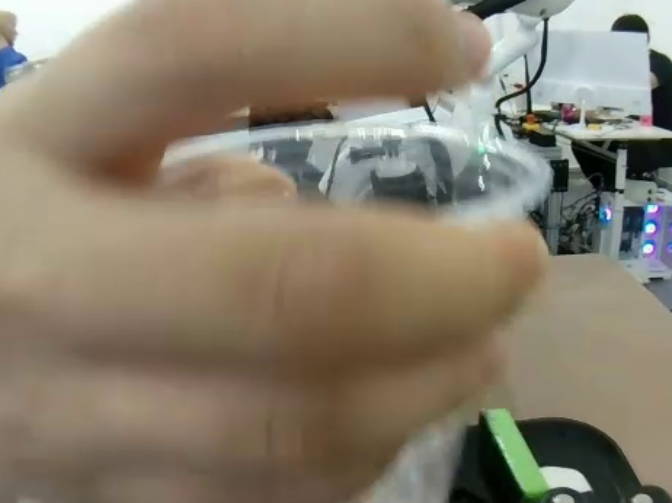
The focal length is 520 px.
Along the camera's viewing axis, pixel [322, 332] is 70 mm out.
Along the camera's viewing axis, pixel [15, 419] is 72 mm out.
Along the camera's viewing axis, pixel [8, 125] is 73 mm out.
Along the camera's viewing axis, pixel [668, 369] is 487 mm out.
Along the camera's viewing axis, pixel [92, 51] is 73 mm out.
Along the camera's viewing axis, pixel [51, 29] is 3393 mm out.
The actual distance between pixel [668, 369] and pixel [556, 385] is close to 142 mm.
Pixel [556, 385] appears at a camera distance of 489 mm.
